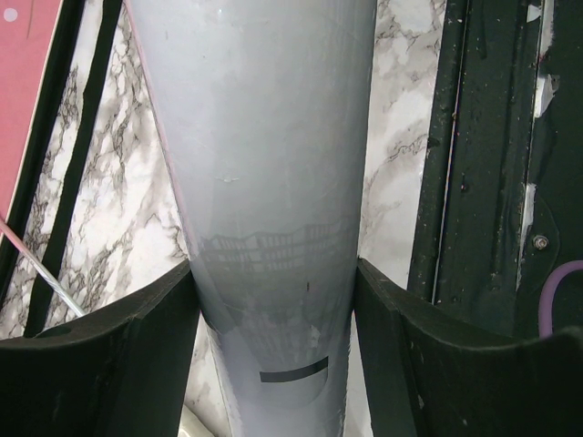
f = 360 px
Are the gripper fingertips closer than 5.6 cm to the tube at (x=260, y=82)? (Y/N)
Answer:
N
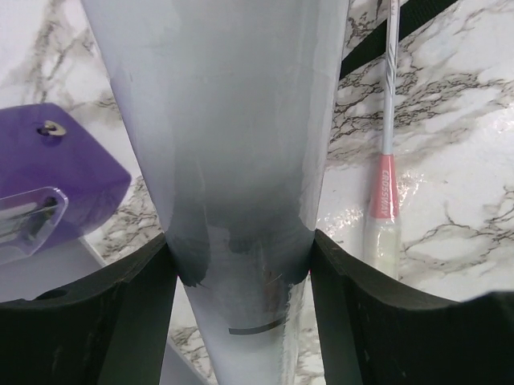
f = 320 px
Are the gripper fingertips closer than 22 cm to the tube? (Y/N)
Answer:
Y
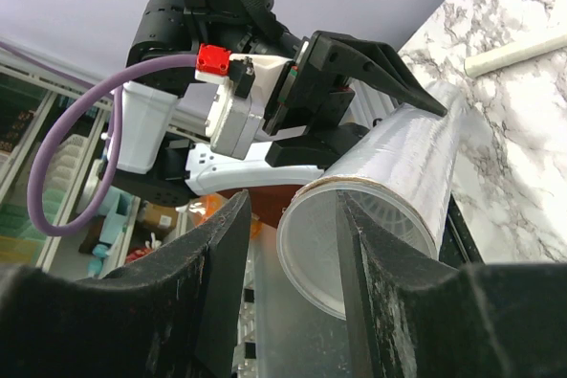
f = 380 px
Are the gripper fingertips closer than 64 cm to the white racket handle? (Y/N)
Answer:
Y
